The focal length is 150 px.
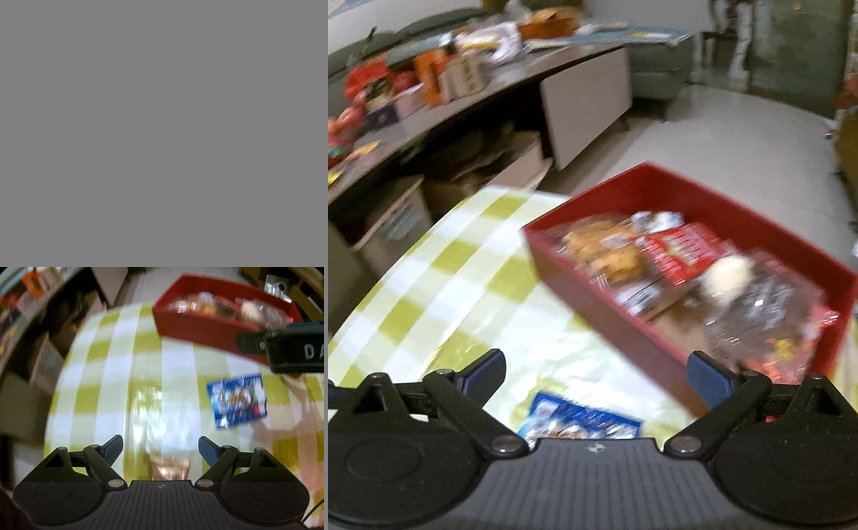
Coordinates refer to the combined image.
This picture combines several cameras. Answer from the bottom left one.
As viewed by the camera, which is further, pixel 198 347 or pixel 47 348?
pixel 47 348

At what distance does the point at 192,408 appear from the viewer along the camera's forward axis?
8.43 inches

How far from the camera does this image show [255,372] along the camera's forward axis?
0.215 m

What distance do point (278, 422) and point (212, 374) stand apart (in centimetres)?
13.3

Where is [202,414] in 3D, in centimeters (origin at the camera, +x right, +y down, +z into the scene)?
(5.7, 1.5, 20.9)

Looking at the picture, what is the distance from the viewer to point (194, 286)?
282mm

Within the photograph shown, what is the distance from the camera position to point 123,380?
9.78 inches

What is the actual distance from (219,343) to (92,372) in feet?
0.777

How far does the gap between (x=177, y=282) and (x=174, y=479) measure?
1.182ft

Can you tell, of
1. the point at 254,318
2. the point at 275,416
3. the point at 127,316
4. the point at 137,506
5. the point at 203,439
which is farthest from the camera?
the point at 127,316

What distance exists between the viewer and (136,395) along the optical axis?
23.5 cm

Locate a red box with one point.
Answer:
(202, 327)

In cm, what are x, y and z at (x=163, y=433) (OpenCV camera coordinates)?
(0.1, 4.1, 20.9)

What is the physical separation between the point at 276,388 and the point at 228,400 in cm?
10.3

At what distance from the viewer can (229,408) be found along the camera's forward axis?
0.628ft

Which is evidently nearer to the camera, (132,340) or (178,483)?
(178,483)

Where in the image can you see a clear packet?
(166, 420)

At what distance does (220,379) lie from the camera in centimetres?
22.2

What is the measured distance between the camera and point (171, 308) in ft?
0.682

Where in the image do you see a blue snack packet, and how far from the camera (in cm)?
(237, 401), 19.0 cm

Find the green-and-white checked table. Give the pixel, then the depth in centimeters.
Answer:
[113, 396], 24.1 centimeters
